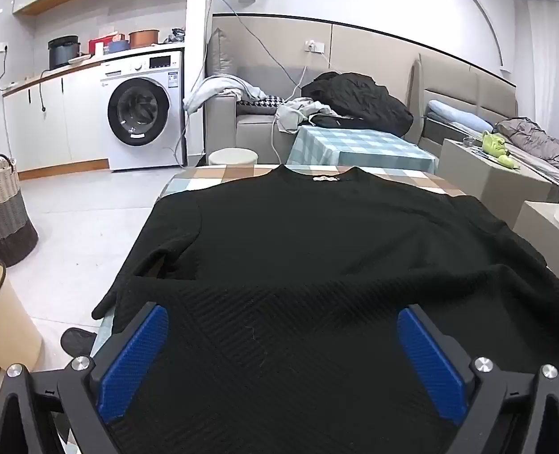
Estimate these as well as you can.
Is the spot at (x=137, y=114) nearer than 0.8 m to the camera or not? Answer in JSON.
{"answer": false}

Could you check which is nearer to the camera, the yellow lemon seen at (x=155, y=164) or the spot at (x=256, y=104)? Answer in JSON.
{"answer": null}

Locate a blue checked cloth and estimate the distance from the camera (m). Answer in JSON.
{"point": [360, 146], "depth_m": 1.45}

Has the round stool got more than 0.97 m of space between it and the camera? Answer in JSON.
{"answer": true}

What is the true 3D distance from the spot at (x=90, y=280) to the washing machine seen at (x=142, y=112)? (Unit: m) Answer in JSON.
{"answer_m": 1.50}

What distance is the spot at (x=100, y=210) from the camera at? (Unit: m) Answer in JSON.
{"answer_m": 1.60}

